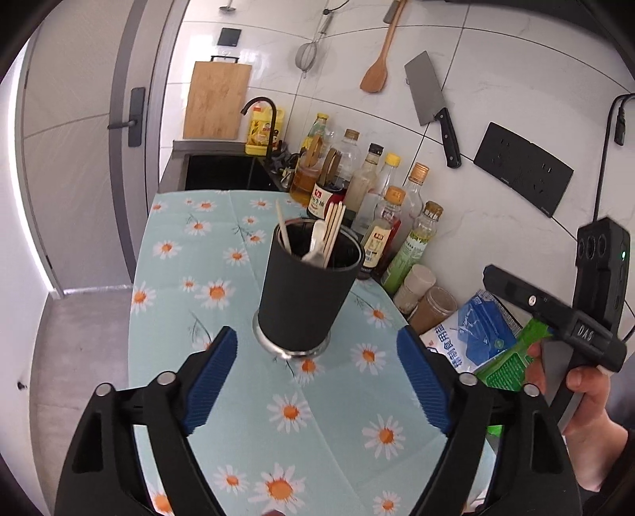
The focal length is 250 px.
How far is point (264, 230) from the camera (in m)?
0.559
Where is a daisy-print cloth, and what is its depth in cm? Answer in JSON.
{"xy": [327, 434], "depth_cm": 25.3}
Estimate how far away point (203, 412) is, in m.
0.066
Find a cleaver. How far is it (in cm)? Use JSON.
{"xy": [426, 92], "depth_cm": 38.6}
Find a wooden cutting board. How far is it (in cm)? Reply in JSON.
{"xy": [219, 85], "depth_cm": 76.1}
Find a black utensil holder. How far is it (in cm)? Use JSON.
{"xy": [303, 298], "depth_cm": 26.2}
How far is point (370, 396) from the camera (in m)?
0.310
